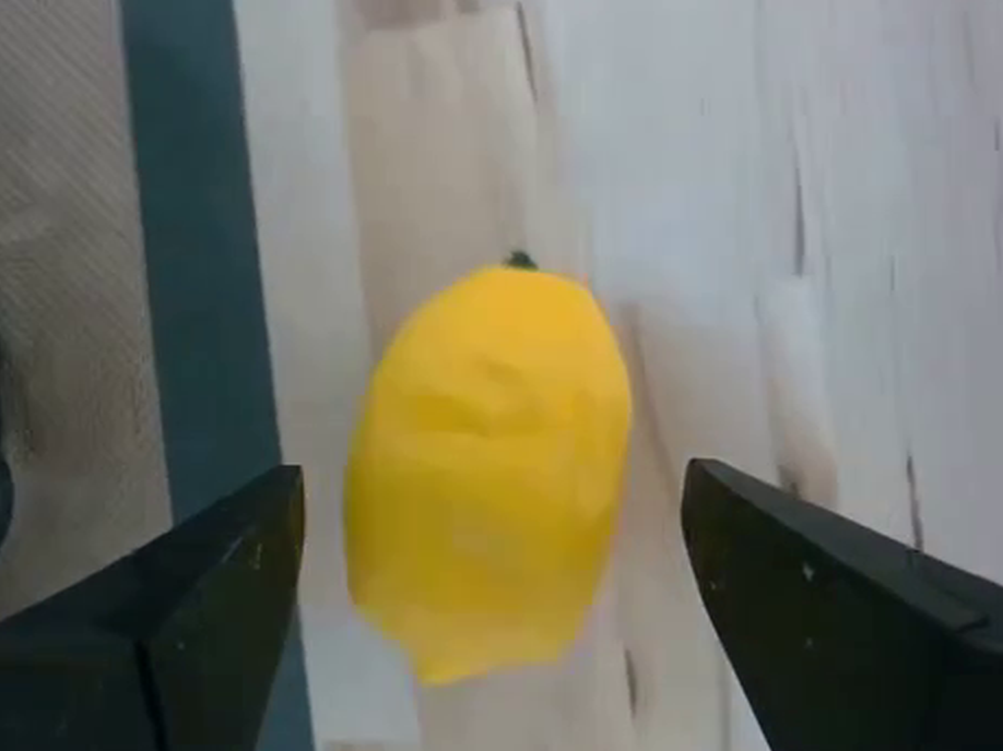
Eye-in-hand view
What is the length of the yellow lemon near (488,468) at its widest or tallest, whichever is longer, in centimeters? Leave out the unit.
6.5

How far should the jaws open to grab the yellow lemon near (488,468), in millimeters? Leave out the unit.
42

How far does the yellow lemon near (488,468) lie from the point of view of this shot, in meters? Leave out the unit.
0.103

